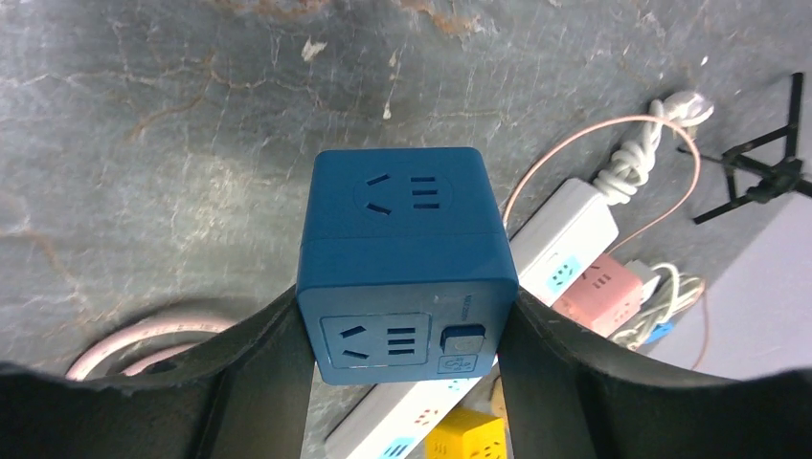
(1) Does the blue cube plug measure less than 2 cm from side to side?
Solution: No.
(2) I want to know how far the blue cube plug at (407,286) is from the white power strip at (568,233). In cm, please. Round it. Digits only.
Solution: 23
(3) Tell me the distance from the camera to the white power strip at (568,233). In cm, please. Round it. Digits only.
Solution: 31
